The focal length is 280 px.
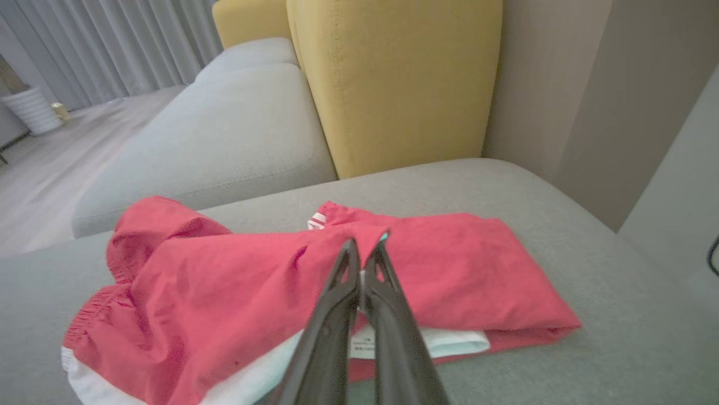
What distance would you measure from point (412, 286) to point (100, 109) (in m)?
4.000

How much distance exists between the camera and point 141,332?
0.666 feet

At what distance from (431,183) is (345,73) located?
223mm

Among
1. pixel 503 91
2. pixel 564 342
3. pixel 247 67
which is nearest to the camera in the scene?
pixel 564 342

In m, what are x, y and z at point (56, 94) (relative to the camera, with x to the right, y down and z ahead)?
(-3.357, -1.444, 2.872)

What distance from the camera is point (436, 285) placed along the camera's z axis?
0.727 ft

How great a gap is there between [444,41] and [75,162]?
236.5 centimetres

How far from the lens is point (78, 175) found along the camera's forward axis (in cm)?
155.8

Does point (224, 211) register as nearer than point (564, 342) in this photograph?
No

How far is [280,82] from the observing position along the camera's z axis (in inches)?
40.74

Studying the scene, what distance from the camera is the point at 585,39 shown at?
0.340m

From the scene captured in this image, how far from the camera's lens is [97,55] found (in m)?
2.777

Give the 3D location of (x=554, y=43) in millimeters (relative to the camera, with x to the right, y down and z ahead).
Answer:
(278, -260, 382)

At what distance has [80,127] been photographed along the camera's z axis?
236.8 centimetres

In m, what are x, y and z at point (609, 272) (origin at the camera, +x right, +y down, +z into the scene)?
(0.240, 0.046, 0.259)

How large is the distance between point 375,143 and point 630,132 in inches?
16.18

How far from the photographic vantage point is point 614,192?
1.662 feet

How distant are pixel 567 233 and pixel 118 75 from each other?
13.903 feet

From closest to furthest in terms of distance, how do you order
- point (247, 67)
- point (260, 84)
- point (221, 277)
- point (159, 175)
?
point (221, 277), point (159, 175), point (260, 84), point (247, 67)

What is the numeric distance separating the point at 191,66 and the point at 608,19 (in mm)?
3812

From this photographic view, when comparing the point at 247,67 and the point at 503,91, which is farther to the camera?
the point at 247,67

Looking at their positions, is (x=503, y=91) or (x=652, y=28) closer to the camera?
(x=652, y=28)

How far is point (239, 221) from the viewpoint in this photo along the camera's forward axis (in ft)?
1.235
